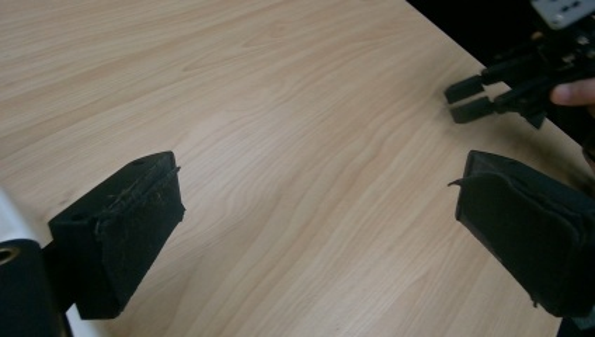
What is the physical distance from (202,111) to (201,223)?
0.358 ft

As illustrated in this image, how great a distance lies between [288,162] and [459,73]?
0.313 metres

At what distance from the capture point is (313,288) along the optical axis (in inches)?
9.33

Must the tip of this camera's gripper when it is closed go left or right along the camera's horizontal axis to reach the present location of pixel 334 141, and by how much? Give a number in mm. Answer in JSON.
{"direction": "right", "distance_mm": 33}

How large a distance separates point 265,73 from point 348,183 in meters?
0.149

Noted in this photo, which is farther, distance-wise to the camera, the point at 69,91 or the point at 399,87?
the point at 399,87

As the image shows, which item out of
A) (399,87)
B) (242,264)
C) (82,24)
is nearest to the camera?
(242,264)

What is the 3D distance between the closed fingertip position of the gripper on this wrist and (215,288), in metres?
0.157

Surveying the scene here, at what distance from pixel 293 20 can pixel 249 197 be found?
9.89 inches

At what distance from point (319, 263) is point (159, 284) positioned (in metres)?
0.120

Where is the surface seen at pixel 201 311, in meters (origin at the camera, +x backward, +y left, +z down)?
(-0.209, 0.067, 0.098)

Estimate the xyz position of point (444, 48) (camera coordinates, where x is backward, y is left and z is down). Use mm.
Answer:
(-457, -221, -181)

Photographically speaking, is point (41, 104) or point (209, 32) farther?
point (209, 32)

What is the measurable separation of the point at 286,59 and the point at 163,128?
0.161m

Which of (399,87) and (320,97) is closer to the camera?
(320,97)

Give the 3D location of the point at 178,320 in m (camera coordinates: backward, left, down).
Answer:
(-0.203, 0.080, 0.102)

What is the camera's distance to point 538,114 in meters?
0.302

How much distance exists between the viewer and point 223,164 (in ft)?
0.872

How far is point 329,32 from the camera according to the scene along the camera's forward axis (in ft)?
1.293

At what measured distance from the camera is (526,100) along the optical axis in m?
0.303

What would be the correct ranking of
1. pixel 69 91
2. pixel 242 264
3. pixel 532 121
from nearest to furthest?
1. pixel 242 264
2. pixel 69 91
3. pixel 532 121

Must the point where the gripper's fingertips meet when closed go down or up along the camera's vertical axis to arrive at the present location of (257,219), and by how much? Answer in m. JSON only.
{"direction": "down", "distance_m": 0.047}

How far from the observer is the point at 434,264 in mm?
276

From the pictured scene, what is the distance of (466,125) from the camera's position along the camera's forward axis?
0.383 m

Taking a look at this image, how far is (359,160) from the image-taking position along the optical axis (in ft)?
1.013

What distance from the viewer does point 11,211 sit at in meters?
0.205

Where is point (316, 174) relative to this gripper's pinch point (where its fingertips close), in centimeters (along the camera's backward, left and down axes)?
(-17.9, -1.3, 1.0)
